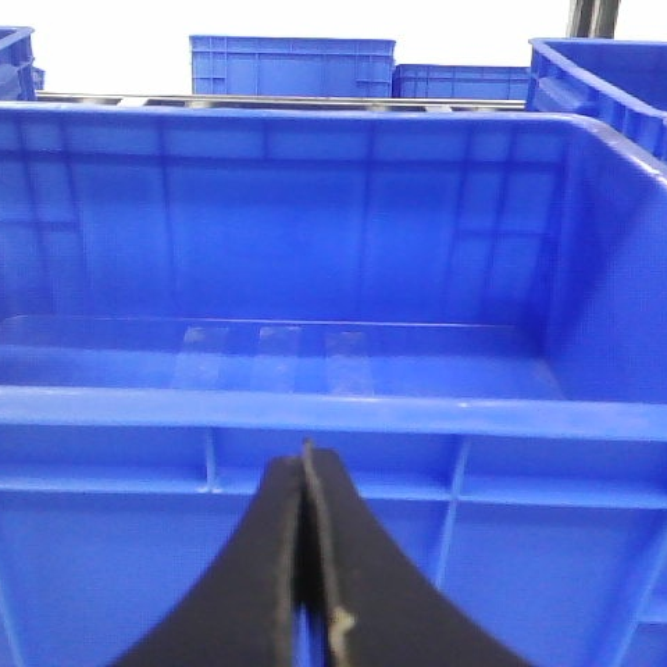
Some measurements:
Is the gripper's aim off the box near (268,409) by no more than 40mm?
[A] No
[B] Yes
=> B
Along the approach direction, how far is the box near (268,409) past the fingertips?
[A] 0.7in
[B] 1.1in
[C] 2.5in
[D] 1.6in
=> C
